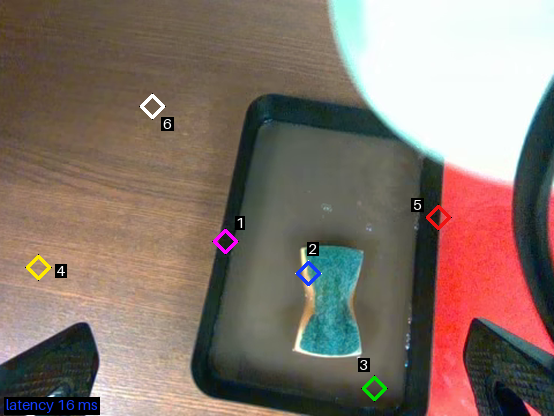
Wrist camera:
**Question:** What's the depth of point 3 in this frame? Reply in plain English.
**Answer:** About 0.323 m.

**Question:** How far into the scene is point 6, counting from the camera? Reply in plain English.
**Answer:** Around 0.409 m.

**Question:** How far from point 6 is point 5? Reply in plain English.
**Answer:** About 0.313 m, straight-line.

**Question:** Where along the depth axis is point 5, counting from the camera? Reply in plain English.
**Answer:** It's 0.333 m away.

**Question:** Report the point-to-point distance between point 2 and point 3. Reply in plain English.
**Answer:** Around 0.115 m.

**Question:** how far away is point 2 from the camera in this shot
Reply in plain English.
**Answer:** Around 0.326 m.

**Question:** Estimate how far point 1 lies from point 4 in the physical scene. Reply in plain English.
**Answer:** Just about 0.184 m.

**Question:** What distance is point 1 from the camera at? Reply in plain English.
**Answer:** The camera is 0.347 m from point 1.

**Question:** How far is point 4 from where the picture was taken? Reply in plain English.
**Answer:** Around 0.361 m.

